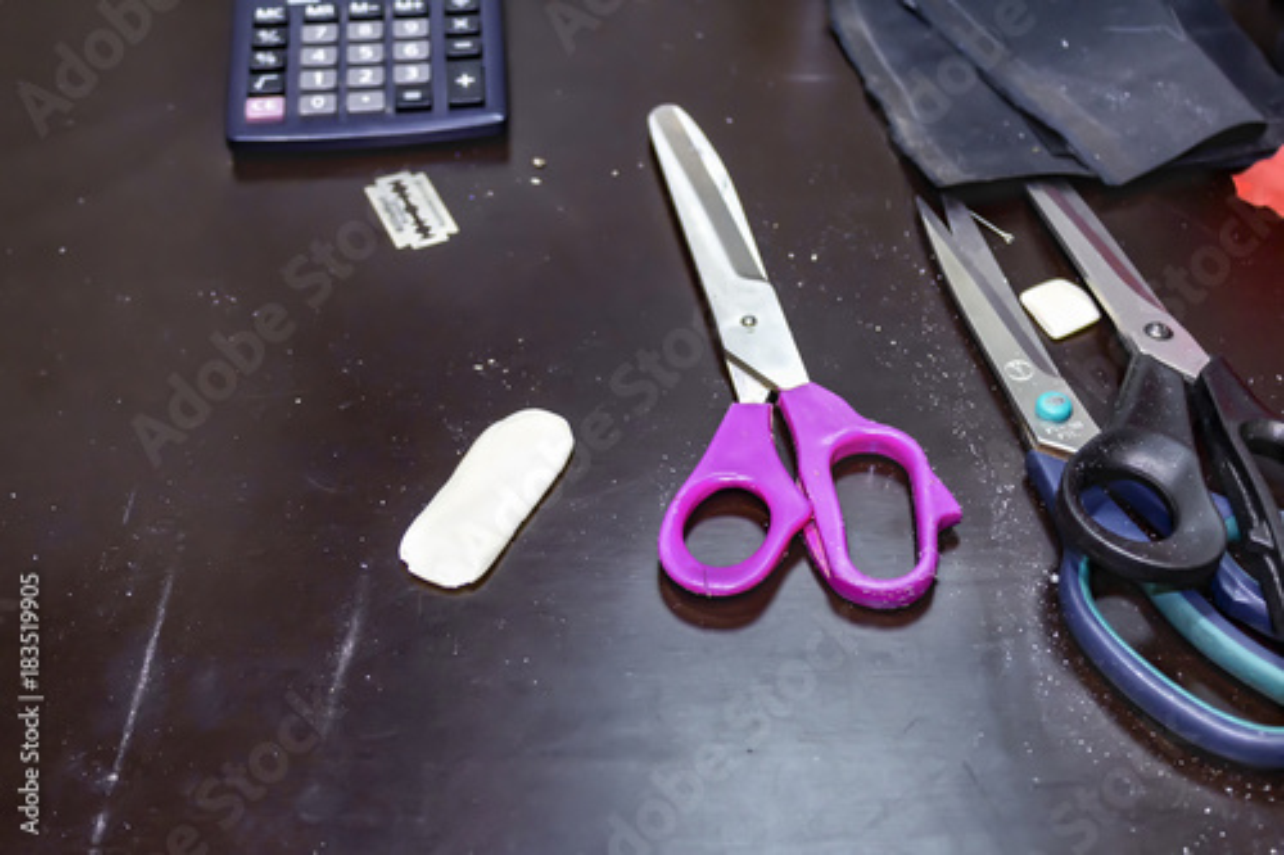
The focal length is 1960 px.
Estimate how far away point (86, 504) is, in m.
0.619
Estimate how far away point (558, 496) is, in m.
0.622
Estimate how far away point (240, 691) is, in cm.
57.9
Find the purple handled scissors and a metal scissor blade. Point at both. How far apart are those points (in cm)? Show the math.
Purple handled scissors: at (753, 409), depth ≈ 62.6 cm
Metal scissor blade: at (725, 258), depth ≈ 66.9 cm
Difference across the image ≈ 5.3 cm
Depth difference = 66.9 − 62.6 = 4.3 cm
Total distance = √(difference across the image² + depth difference²) = √(5.3² + 4.3²) = 6.8 cm
